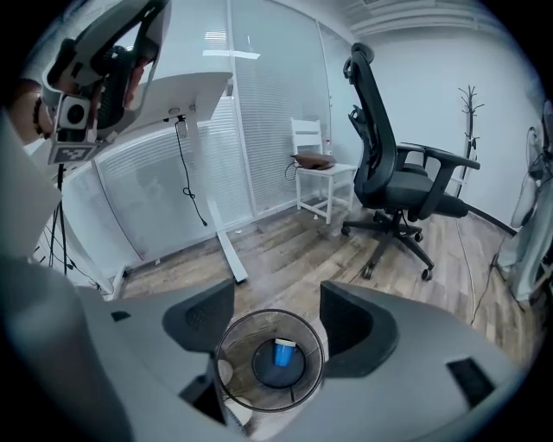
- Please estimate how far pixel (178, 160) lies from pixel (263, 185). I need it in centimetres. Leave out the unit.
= 70.3
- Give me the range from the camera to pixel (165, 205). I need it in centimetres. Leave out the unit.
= 78.2
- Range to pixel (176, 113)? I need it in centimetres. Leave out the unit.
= 38.6
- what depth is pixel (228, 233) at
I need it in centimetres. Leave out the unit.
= 108.9
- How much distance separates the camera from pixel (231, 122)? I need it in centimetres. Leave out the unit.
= 81.6
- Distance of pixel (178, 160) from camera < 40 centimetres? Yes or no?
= No
